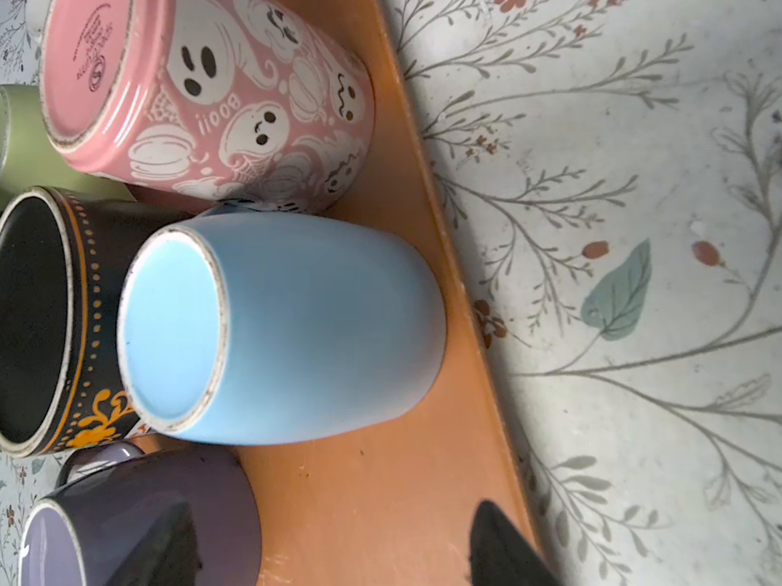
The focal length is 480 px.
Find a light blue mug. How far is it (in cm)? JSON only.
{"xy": [279, 329], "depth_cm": 13.6}
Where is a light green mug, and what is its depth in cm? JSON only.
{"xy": [17, 160], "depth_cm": 26.2}
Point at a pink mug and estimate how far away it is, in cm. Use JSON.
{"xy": [203, 97], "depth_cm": 16.0}
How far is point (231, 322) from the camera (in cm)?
12.6
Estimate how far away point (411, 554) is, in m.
0.199
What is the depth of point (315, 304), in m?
0.146
